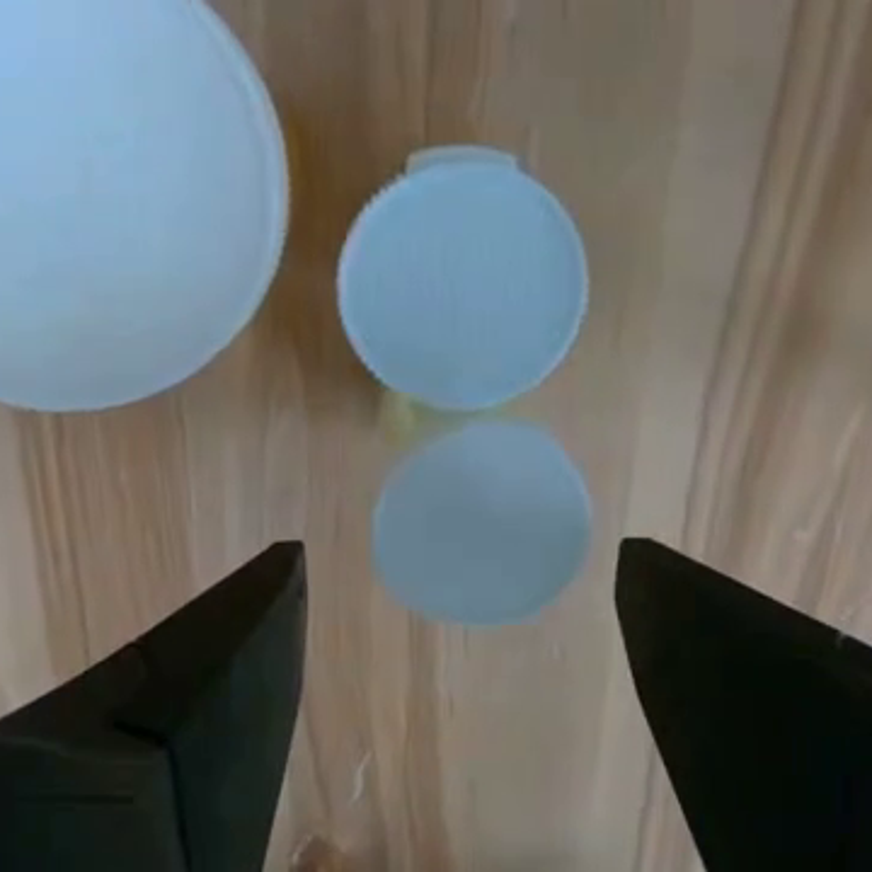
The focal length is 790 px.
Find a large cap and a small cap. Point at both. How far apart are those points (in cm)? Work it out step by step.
Large cap: pixel (39, 194), depth ≈ 7.2 cm
Small cap: pixel (483, 519), depth ≈ 9.1 cm
Gap in the image plane ≈ 5.3 cm
Depth gap = 9.1 - 7.2 = 1.9 cm
Straight-line distance = sqrt(gap in the image plane^2 + depth gap^2) = sqrt(5.3^2 + 1.9^2) = 5.6 cm
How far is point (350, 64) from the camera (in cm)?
13.0
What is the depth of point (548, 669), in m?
0.172
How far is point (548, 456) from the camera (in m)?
0.091
